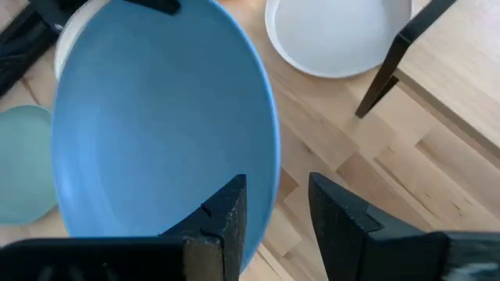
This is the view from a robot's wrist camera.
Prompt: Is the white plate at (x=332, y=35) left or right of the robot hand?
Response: Right.

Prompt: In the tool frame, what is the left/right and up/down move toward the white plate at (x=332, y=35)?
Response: Right 9.6cm and up 7.0cm.

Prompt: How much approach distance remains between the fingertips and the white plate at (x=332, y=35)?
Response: 27.9cm.

